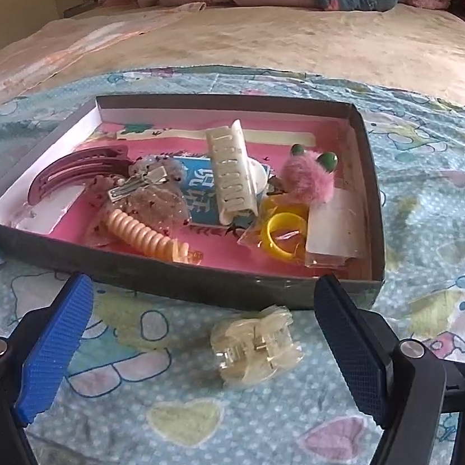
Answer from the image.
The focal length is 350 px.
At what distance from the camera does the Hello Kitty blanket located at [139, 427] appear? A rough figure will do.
0.14 meters or so.

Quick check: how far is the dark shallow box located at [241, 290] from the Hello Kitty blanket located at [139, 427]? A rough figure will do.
Close to 0.09 meters.

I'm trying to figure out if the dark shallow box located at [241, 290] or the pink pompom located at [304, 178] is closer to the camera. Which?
The dark shallow box is the nearer one.

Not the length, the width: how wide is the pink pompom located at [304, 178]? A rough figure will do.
Approximately 0.04 meters.

